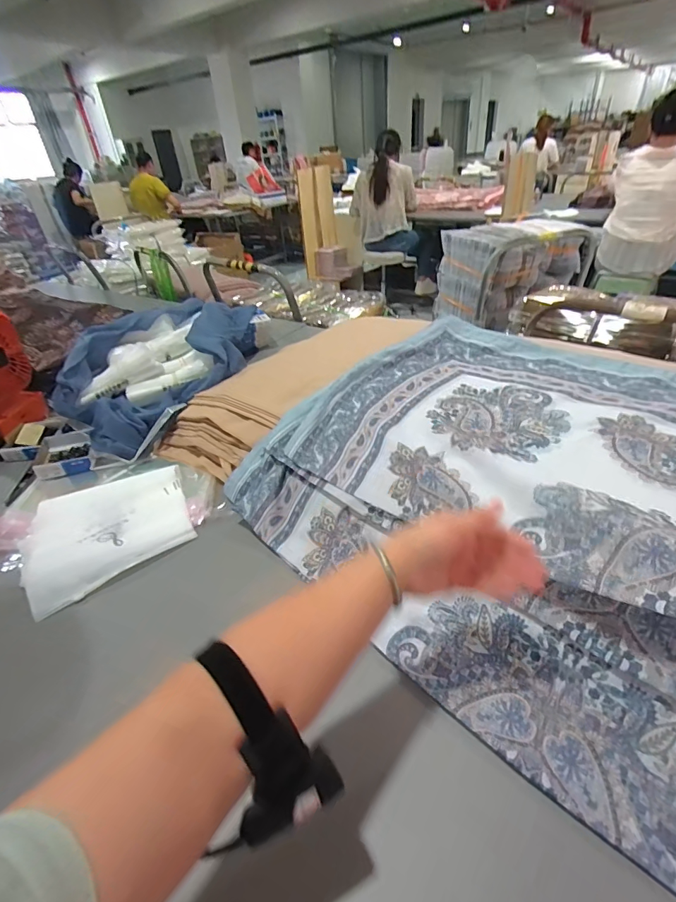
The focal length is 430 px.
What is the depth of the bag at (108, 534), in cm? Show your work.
Edge pixels: (20, 574), (182, 489)
True size ≈ 30.2 cm
Size in pixels = sqrt((182 - 20)^2 + (574 - 489)^2) = 183 px
Distance = focal length * true size / size in pixels = 430 * 30.2 / 183 = 71.0 cm
